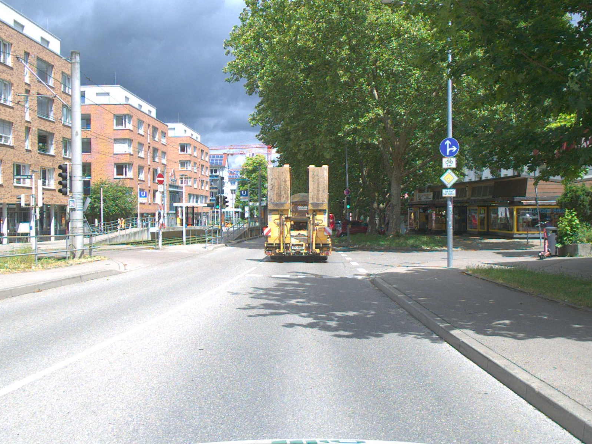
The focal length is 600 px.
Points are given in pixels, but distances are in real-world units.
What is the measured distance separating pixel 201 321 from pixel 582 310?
5.84 metres

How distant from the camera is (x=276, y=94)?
3642 cm

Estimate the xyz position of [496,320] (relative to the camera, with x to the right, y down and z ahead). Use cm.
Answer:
(281, 132, 842)

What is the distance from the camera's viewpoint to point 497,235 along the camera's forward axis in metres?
42.0

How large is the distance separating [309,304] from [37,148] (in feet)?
138

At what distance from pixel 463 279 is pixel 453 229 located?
38.1 m

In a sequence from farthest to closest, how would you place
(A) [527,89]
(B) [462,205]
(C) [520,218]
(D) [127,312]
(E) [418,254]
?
(B) [462,205] > (C) [520,218] > (E) [418,254] > (D) [127,312] > (A) [527,89]

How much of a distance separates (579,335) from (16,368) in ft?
21.0

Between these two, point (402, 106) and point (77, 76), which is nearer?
point (77, 76)

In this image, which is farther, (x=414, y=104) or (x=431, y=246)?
(x=431, y=246)

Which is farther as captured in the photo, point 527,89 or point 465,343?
point 527,89

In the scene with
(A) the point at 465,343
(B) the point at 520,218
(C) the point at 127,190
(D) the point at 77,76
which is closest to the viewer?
(A) the point at 465,343

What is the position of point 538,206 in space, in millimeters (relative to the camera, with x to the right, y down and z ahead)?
(15357, -957, 38081)

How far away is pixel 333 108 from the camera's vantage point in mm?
33759

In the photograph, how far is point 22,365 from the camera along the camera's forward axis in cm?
629

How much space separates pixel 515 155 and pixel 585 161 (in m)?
1.83

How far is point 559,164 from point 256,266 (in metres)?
12.5

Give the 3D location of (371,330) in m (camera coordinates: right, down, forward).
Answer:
(1.09, 1.49, 8.60)

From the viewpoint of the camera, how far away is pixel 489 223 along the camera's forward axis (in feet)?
143

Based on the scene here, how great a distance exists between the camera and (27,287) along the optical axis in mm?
11962

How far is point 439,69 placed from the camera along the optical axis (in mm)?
8986

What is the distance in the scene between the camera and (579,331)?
7.58 m

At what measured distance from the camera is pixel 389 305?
11.4m
